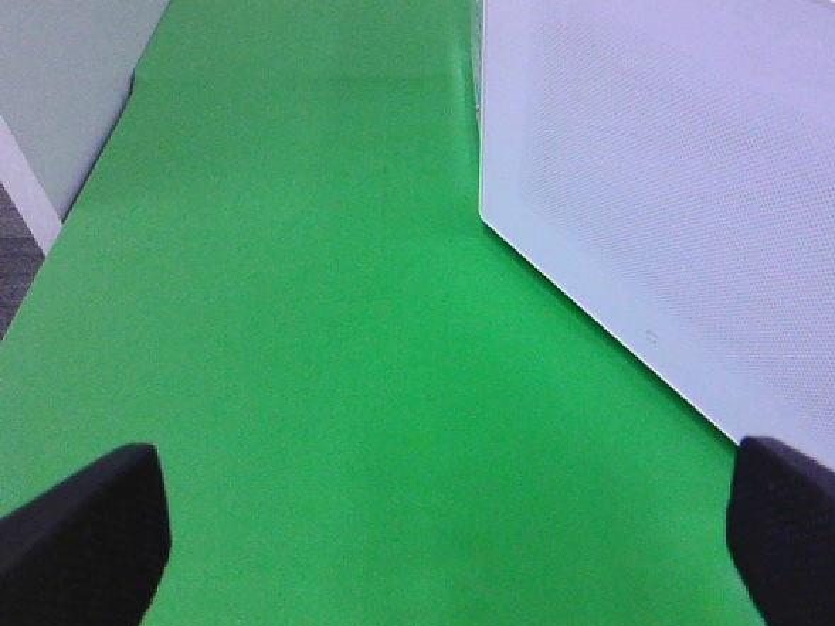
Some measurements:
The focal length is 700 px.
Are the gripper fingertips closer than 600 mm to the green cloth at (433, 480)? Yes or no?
Yes.
